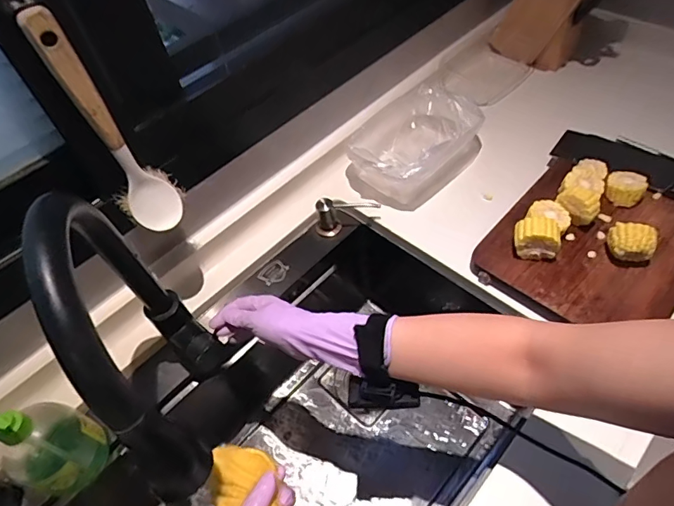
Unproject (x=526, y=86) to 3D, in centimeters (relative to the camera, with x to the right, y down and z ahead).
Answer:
(41.4, -36.2, 101.3)

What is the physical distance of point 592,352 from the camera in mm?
326

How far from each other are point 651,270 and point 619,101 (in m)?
0.622

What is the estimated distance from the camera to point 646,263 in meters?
0.614

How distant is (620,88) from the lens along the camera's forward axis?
103.3cm

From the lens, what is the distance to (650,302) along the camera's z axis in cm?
59.2

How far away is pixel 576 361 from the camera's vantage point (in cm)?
33.8

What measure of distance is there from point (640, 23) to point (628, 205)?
1.717 ft

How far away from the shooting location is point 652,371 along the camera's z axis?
28.3 centimetres

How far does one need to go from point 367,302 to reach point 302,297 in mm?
208

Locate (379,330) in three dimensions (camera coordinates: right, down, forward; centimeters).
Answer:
(4.1, 7.5, 45.0)

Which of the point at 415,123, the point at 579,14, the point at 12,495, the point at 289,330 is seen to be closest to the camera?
the point at 289,330

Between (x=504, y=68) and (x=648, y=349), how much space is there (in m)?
0.834

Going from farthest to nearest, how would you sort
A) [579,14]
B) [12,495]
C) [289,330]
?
[579,14] > [12,495] > [289,330]

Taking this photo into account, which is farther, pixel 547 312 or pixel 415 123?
pixel 415 123

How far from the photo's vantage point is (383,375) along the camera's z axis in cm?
47.3

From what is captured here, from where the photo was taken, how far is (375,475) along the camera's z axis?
75.8 centimetres

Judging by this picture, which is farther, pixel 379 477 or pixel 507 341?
pixel 379 477

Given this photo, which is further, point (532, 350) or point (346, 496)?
point (346, 496)

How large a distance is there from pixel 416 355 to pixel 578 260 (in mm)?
335

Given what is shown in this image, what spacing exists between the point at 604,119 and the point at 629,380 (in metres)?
1.033

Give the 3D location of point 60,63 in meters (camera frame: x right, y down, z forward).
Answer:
(-0.251, -0.171, 0.432)

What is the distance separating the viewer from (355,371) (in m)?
0.484
